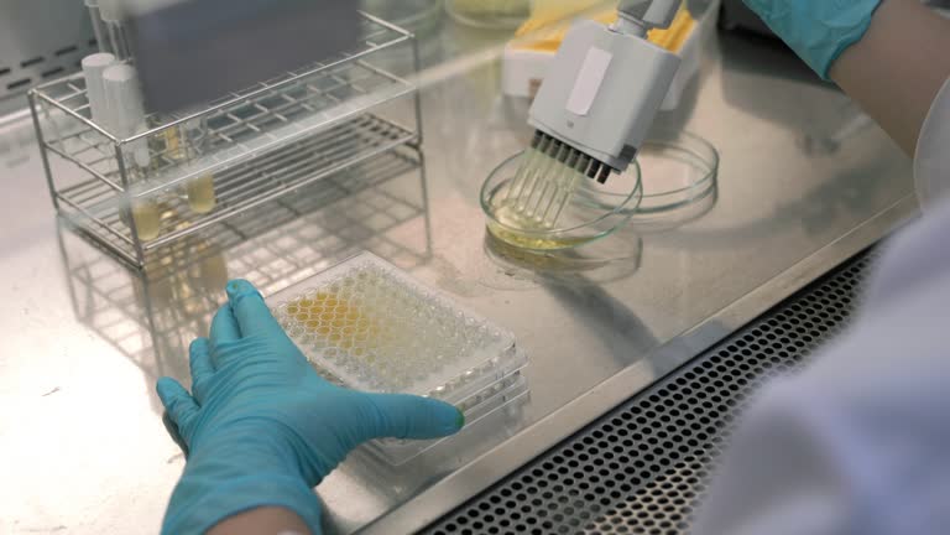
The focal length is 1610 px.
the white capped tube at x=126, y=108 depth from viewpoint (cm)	99.7
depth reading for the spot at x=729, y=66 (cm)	125.7
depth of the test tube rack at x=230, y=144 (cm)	106.3
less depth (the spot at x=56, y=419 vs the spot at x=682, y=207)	spot at x=56, y=419
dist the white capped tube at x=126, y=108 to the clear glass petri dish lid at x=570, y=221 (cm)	29.5
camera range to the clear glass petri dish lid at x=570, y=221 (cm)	106.9
